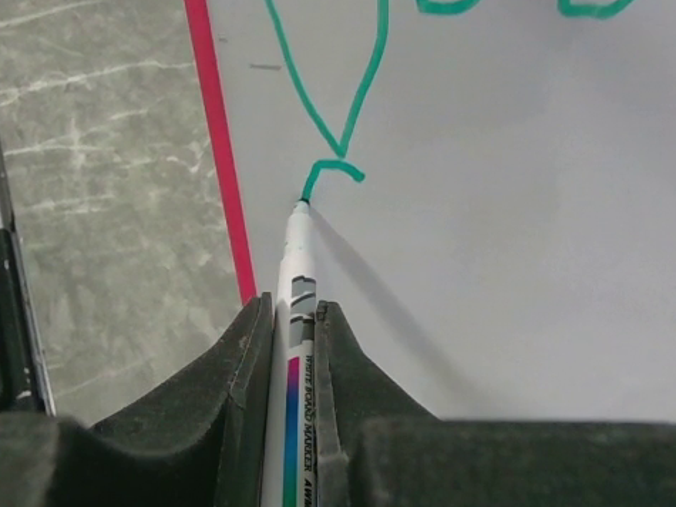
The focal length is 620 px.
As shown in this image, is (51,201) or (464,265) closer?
(464,265)

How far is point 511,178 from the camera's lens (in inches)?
6.97

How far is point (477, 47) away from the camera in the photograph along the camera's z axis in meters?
0.160

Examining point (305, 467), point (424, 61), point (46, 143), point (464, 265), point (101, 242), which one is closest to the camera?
point (305, 467)

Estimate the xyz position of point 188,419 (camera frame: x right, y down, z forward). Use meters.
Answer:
(-0.019, 0.021, 0.079)

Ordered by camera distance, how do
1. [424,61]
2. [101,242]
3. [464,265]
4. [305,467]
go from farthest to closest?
[101,242]
[464,265]
[424,61]
[305,467]

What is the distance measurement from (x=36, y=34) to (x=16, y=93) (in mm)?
58

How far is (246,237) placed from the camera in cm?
20.9

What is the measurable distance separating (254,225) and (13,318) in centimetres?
21.7

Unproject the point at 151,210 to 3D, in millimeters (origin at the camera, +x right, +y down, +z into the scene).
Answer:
(-114, -27, 373)

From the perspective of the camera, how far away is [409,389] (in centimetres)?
23.0

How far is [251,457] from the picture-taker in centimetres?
9.4

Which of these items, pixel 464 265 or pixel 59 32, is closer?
pixel 464 265

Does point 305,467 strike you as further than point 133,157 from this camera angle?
No

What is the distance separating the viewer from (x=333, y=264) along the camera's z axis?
0.678ft

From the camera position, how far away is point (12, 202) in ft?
1.293

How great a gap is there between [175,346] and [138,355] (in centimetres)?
2.1

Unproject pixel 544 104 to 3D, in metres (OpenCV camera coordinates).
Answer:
(0.055, -0.039, 0.164)

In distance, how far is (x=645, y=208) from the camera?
0.173 m

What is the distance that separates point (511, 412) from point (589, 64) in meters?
0.125

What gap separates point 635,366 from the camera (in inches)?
7.94

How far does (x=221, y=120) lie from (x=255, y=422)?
11.4 cm

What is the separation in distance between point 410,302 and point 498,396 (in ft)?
0.161
